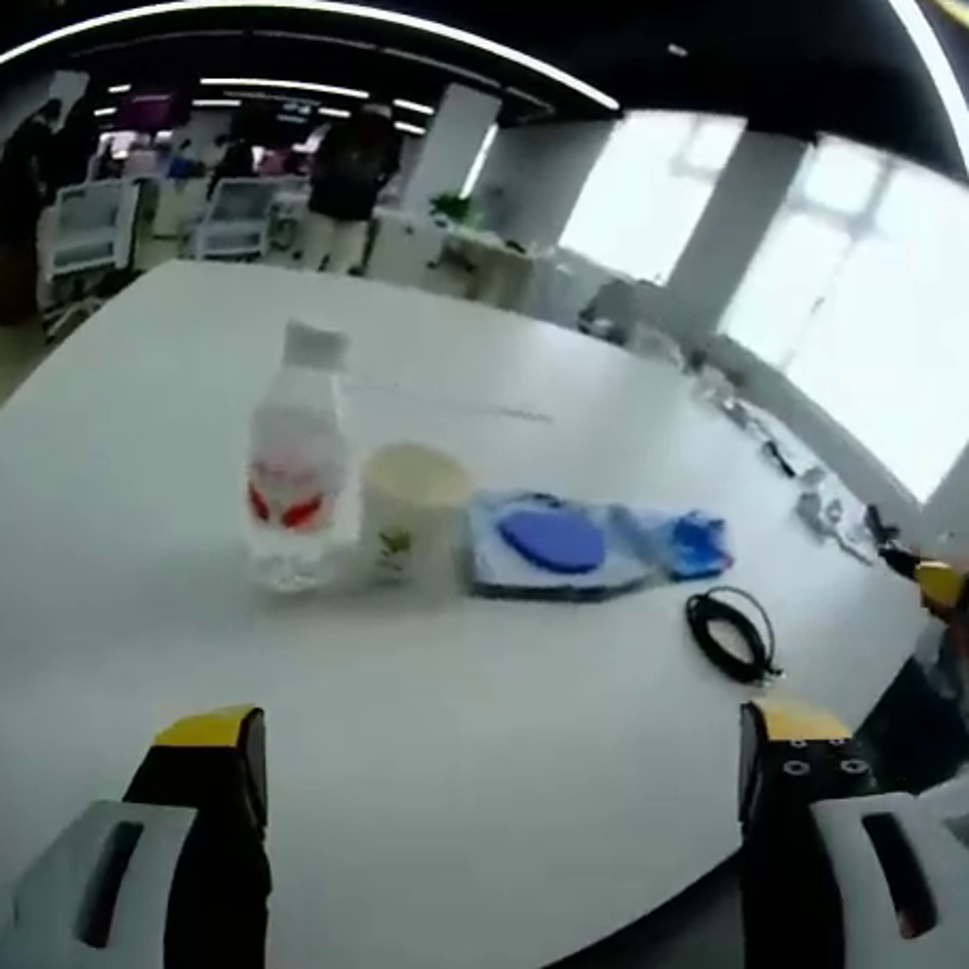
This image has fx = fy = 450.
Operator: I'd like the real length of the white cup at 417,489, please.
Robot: Roughly 10.0 centimeters
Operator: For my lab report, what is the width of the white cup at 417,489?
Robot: Roughly 6.5 centimeters
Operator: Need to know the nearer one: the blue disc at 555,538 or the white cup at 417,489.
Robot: The white cup
